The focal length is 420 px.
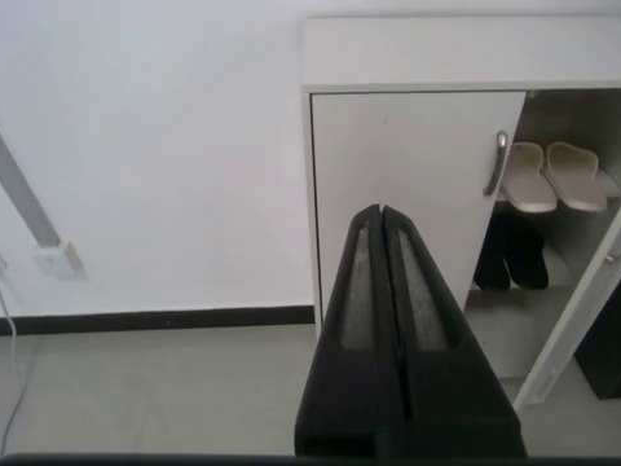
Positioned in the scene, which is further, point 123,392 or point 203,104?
point 123,392

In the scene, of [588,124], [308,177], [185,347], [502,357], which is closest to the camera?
[308,177]

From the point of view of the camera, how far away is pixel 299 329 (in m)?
1.128

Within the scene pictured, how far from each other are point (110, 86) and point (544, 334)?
970 mm

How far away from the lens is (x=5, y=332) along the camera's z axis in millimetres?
1165

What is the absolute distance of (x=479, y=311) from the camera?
3.198 feet

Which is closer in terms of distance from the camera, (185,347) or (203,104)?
(203,104)

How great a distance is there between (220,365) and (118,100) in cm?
64.4

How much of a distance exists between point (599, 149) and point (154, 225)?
868mm

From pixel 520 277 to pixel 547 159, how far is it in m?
0.230

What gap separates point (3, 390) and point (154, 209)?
612 millimetres

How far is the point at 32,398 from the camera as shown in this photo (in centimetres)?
105.0

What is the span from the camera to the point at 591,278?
62.2 centimetres

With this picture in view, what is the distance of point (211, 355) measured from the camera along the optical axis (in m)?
1.090

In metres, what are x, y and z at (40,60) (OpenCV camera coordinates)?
(-0.428, -0.275, 0.717)

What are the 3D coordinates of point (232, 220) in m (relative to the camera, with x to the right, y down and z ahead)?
(-0.165, -0.026, 0.924)

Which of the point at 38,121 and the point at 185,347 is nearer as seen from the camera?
the point at 38,121

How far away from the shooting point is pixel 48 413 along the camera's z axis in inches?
40.11

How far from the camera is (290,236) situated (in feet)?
3.120

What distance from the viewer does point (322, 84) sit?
44.0 centimetres

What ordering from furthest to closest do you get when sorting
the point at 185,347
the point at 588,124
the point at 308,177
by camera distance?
the point at 185,347
the point at 588,124
the point at 308,177

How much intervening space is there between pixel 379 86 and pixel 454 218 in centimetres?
22.0

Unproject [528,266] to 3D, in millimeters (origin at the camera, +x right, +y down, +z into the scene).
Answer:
(418, 63, 781)
